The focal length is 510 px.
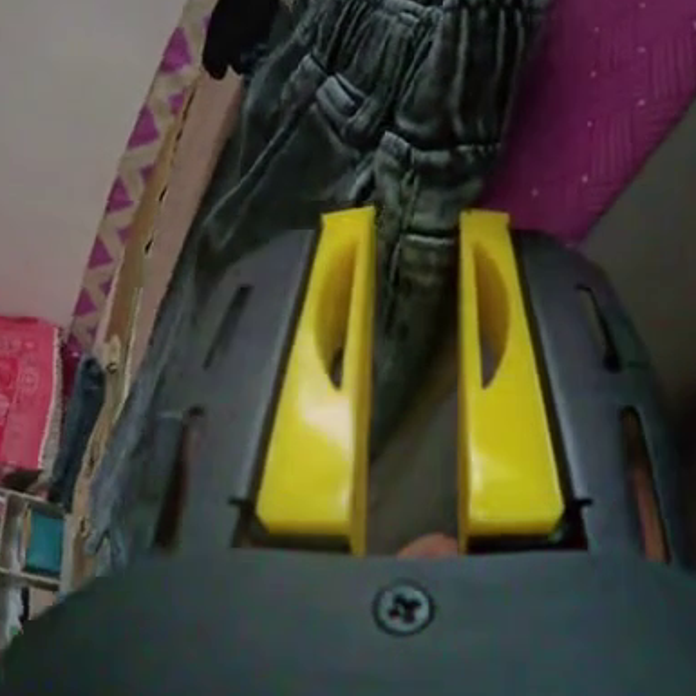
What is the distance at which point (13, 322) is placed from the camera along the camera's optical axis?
123.90 inches

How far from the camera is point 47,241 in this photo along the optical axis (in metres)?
2.774

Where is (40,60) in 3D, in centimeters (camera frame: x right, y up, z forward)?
(-155.5, 126.6, 199.2)

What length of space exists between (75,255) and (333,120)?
3.091 metres

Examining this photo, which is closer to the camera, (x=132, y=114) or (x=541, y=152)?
(x=541, y=152)

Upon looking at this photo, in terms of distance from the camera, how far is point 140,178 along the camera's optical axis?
2.531 meters

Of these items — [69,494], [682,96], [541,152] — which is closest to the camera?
[682,96]

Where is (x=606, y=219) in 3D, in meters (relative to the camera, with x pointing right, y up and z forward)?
(0.092, 0.042, 0.163)

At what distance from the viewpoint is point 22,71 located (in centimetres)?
201.4

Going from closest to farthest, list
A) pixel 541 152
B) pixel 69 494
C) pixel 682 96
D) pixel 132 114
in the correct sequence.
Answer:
1. pixel 682 96
2. pixel 541 152
3. pixel 69 494
4. pixel 132 114

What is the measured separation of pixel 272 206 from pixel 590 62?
0.252 meters

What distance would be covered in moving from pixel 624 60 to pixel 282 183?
24.9 cm

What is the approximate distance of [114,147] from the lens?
239.3 centimetres

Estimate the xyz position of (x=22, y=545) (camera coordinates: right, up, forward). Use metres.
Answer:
(-2.033, -1.329, 2.869)

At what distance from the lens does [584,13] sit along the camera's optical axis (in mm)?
174

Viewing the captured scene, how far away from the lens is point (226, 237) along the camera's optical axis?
41.8 cm

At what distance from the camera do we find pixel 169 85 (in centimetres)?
217.6

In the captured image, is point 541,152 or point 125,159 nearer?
point 541,152

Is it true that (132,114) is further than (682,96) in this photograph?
Yes

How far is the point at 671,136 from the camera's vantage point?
143 millimetres

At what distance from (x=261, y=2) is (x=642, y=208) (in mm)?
636

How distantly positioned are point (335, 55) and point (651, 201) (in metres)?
0.227

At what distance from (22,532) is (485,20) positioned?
3721mm
